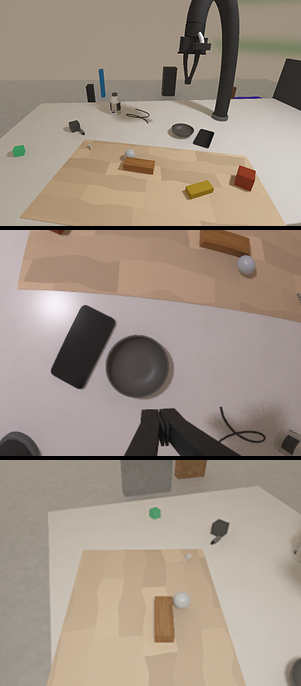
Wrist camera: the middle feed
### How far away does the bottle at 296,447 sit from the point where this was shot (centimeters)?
Approximately 35.2 cm.

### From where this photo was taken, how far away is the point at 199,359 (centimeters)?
Approximately 40.1 cm.

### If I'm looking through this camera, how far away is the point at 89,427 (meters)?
Approximately 0.375 m.

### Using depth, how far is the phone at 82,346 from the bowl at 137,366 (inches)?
Approximately 4.1 in.

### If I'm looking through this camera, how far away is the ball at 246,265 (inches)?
Approximately 14.8 in.

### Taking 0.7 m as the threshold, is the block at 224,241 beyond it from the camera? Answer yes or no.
No.

